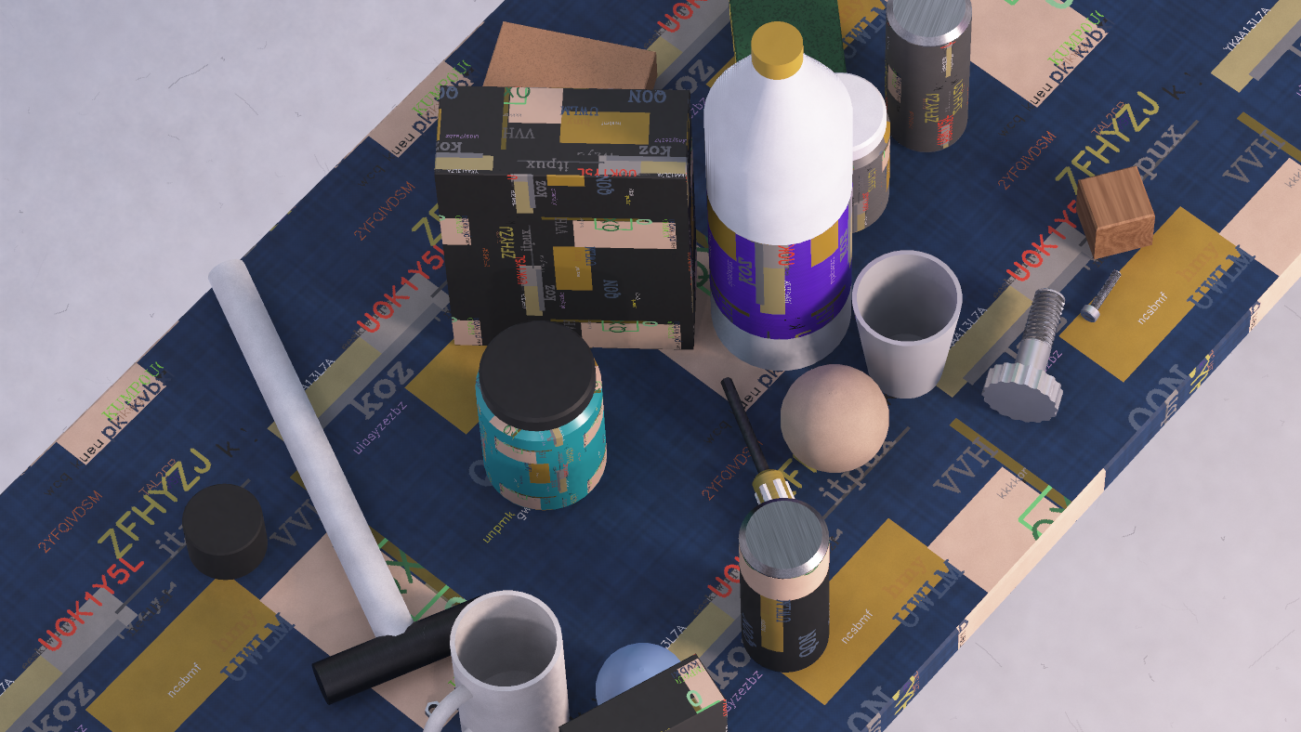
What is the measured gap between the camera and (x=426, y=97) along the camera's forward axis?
11.661ft

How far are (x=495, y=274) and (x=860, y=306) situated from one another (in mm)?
223

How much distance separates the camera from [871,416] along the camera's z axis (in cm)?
336.9

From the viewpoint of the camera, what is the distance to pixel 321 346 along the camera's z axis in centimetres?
346.7

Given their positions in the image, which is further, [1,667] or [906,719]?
[906,719]

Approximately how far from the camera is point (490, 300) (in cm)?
341.3

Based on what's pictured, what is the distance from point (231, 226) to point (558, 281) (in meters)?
0.927

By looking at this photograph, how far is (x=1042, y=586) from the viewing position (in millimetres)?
4104

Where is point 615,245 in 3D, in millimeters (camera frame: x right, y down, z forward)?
(-21, -73, 3348)

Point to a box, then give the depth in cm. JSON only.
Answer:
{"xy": [569, 213], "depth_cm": 331.7}

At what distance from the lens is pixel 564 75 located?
138.74 inches

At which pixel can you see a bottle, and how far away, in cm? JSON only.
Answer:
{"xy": [779, 203], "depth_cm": 327.2}

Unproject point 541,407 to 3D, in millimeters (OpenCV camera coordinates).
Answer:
(-65, 25, 3310)

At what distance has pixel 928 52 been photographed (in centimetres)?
341.5

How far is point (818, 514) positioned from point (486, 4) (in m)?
1.197

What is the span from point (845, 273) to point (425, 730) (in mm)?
395

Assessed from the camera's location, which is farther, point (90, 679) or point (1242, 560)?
point (1242, 560)

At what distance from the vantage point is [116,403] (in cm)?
345.2
